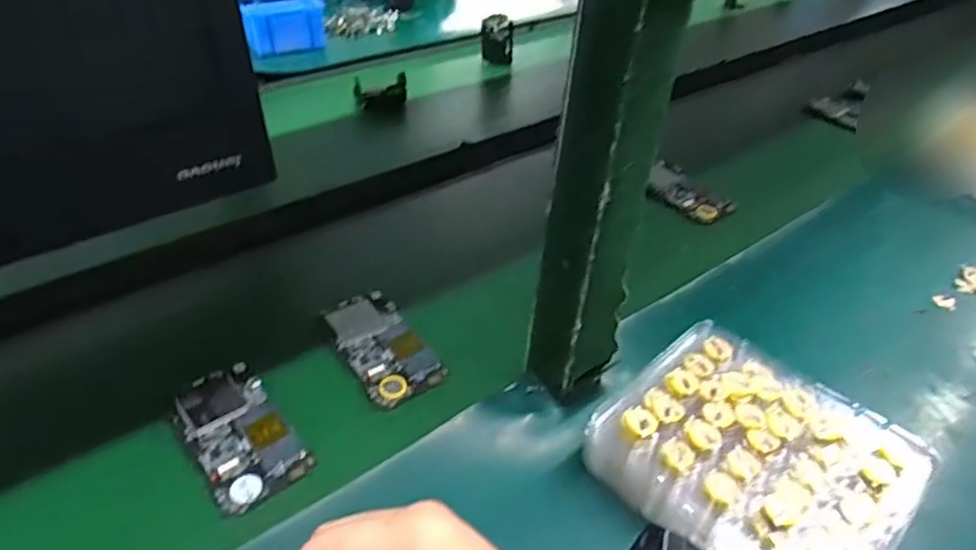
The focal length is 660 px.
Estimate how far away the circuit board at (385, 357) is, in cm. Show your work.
Edge pixels: (347, 299), (413, 396)
Physical span ≈ 9.8 cm
Apparent span = √((413 − 347)² + (396 − 299)²) = 117 px
Distance from the camera = focal length × physical span ÷ apparent span = 660 × 9.8 ÷ 117 = 55.3 cm
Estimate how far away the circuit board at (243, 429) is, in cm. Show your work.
Edge pixels: (201, 376), (273, 494)
Physical span ≈ 9.9 cm
Apparent span = √((273 − 201)² + (494 − 376)²) = 138 px
Distance from the camera = focal length × physical span ÷ apparent span = 660 × 9.9 ÷ 138 = 47.3 cm
